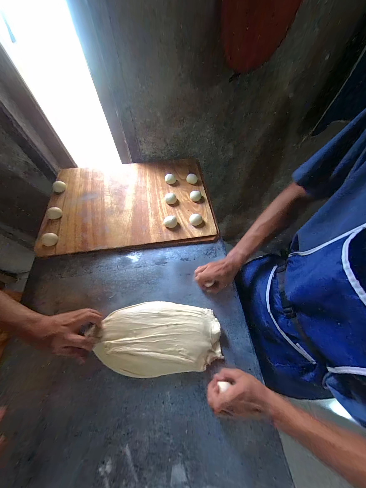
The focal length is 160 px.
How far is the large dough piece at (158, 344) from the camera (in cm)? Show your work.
Endpoints: (92, 348), (220, 337)
Physical size ≈ 32.3 cm
Apparent size = √((220 - 92)² + (348 - 337)²) = 128 px
Depth = focal length × physical size / apparent size = 160 × 32.3 / 128 = 40.4 cm
